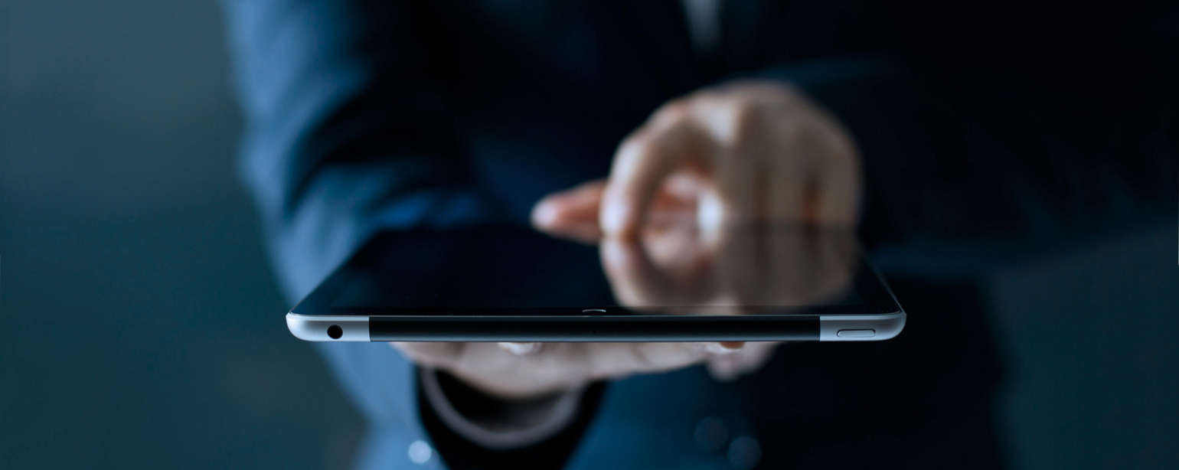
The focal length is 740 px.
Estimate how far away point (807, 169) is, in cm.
29.6
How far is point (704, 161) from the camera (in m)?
0.289
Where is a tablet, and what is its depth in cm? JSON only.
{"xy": [602, 288], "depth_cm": 21.0}
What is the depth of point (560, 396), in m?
0.272
